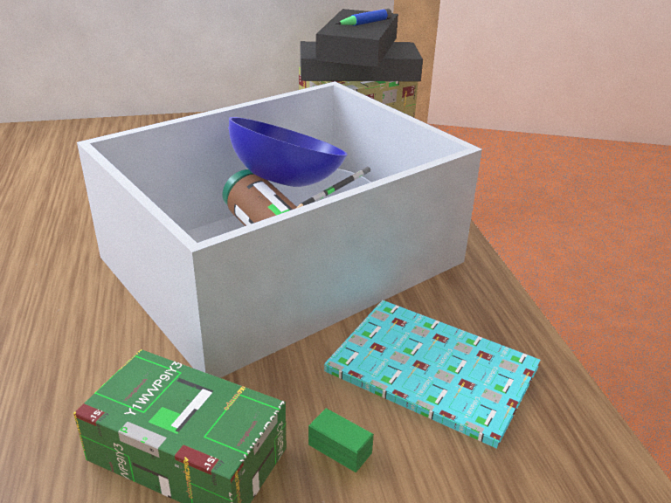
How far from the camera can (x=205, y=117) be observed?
0.895m

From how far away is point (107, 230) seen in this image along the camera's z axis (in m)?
0.832

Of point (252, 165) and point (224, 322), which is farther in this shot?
point (252, 165)

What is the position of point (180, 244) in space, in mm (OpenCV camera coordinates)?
(-149, -7, 634)

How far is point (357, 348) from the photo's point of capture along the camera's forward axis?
0.747 m

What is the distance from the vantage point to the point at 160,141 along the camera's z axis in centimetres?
86.9

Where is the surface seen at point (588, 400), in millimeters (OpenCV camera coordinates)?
(269, 158, 705)

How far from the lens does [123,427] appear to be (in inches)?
22.61

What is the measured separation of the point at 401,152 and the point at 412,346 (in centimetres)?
30.5

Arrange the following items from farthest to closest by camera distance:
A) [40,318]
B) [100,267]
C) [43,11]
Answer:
1. [43,11]
2. [100,267]
3. [40,318]

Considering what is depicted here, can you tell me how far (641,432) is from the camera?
166.5cm

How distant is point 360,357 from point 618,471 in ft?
0.913

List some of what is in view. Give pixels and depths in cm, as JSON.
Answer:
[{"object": "box", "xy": [389, 69], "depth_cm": 112.3}, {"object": "marker", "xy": [367, 17], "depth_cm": 111.4}, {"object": "pencil", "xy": [335, 187], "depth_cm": 83.2}, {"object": "book", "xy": [436, 371], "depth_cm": 72.0}]

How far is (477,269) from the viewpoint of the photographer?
904 millimetres

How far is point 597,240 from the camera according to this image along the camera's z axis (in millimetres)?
2425

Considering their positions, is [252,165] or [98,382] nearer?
[98,382]

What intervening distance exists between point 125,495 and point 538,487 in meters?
0.376

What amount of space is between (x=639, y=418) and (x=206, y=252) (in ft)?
4.824
